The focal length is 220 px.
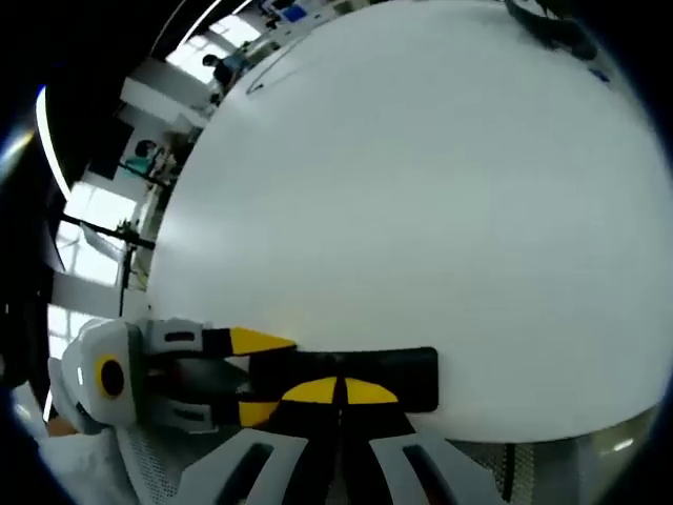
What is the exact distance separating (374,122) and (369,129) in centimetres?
1.1

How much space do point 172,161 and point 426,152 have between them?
2.45 m

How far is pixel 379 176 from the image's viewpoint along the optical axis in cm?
16.4

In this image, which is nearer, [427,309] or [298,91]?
[427,309]

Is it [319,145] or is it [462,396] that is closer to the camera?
[462,396]

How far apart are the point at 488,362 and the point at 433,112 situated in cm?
20.1

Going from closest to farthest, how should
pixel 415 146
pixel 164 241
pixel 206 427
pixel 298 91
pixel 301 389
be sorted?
pixel 301 389, pixel 206 427, pixel 415 146, pixel 298 91, pixel 164 241

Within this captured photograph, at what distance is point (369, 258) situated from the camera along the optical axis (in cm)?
15.3

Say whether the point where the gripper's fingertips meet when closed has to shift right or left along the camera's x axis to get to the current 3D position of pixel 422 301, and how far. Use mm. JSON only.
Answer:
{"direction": "right", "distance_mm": 40}

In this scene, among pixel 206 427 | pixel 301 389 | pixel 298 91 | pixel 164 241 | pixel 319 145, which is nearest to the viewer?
pixel 301 389

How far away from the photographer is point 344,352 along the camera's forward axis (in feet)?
0.42

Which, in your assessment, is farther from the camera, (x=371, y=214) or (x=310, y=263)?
(x=310, y=263)

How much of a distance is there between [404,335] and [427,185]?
0.10 meters

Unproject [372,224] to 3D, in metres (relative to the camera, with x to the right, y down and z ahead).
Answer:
(0.025, -0.034, 0.158)

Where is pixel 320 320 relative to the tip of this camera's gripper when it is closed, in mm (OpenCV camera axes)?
(-25, -18, 35)

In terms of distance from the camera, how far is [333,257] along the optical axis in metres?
0.17

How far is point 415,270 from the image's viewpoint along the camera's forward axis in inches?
5.27

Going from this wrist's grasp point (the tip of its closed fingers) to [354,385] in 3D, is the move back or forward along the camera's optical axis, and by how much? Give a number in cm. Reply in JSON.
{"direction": "back", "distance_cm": 3.5}

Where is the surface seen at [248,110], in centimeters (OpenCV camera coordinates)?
(-21.6, -38.7, 40.2)

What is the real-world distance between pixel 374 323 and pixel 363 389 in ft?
0.18

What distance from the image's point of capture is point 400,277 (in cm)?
13.9

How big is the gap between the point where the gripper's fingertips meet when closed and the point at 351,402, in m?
0.05

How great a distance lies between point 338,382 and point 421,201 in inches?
4.92

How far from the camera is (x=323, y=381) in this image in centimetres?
9.6

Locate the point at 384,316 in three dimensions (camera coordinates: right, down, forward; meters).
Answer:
(0.030, 0.029, 0.138)

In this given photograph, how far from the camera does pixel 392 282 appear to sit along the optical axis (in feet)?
0.46

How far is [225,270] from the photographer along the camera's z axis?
0.25 metres
